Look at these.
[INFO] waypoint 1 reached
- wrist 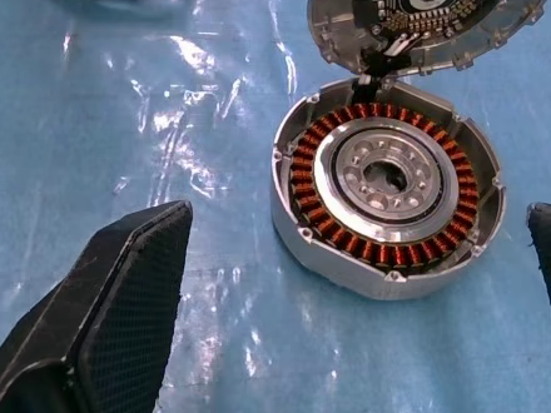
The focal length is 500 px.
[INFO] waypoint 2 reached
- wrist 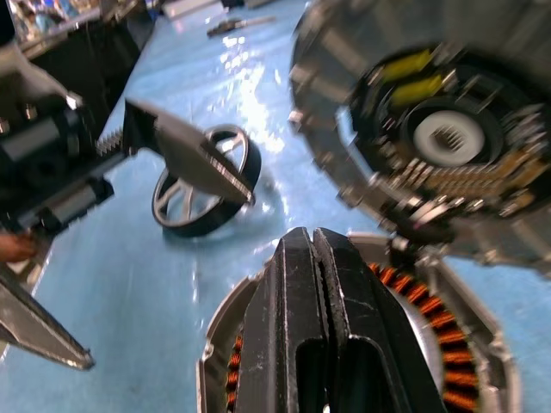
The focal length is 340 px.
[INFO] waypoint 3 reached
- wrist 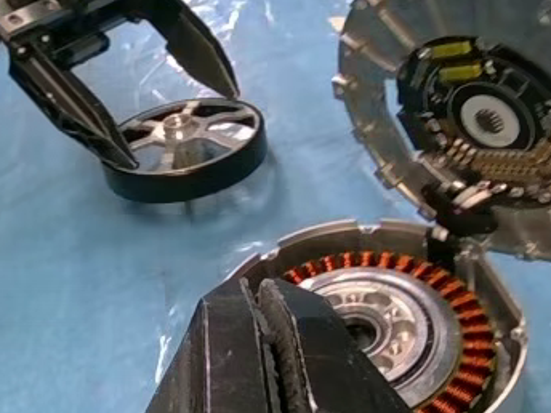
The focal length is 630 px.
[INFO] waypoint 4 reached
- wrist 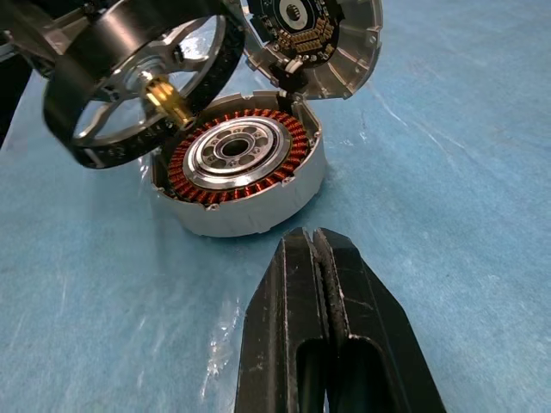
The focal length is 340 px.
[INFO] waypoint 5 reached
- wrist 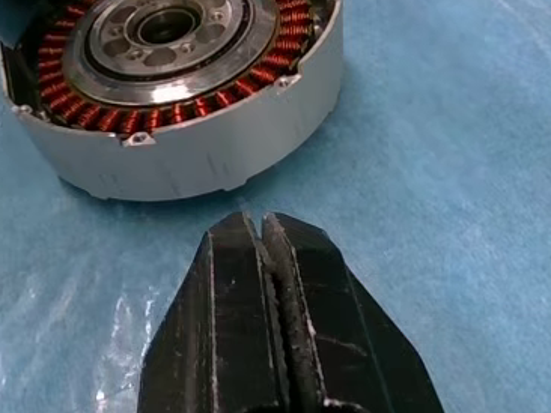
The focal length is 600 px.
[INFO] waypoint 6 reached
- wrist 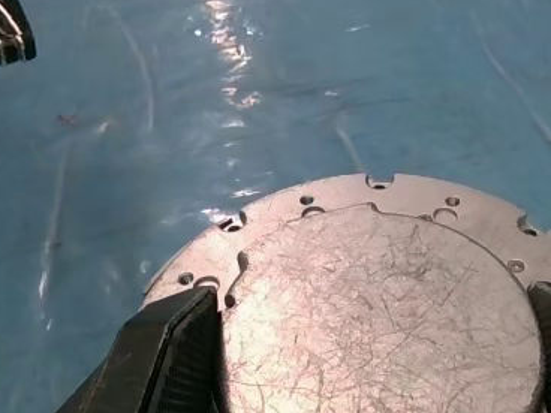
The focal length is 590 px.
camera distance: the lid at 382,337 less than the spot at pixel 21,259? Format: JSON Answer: {"estimate": true}
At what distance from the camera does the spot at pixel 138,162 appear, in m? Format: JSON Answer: {"estimate_m": 0.214}
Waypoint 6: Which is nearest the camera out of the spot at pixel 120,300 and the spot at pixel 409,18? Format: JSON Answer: {"estimate": "spot at pixel 120,300"}
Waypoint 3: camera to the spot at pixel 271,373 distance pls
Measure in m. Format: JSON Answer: {"estimate_m": 0.073}
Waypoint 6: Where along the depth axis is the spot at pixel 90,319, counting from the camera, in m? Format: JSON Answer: {"estimate_m": 0.160}
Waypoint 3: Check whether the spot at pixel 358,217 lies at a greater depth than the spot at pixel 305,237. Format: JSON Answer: {"estimate": true}
